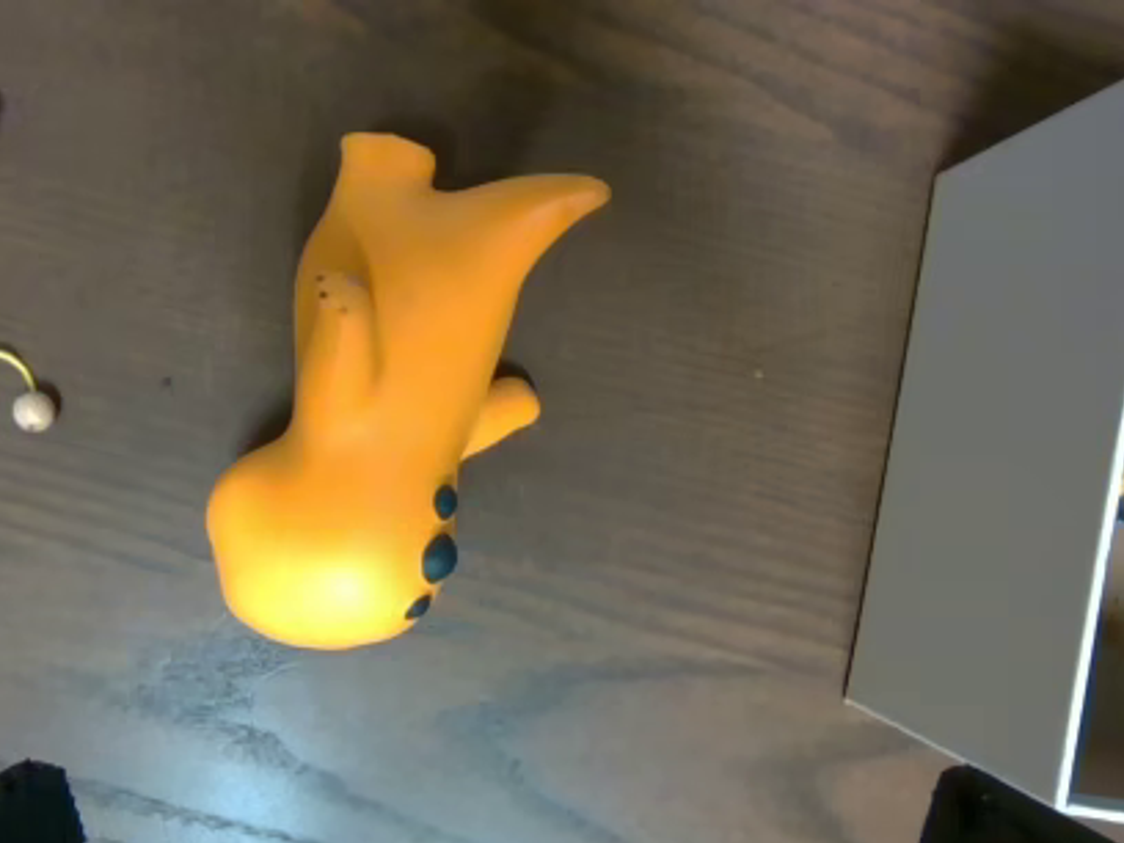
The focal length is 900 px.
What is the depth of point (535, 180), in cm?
23.4
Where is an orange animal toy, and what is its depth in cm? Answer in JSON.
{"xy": [334, 500], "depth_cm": 22.6}
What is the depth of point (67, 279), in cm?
27.5
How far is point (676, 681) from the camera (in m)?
0.31
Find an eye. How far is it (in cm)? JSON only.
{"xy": [439, 552], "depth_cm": 23.5}
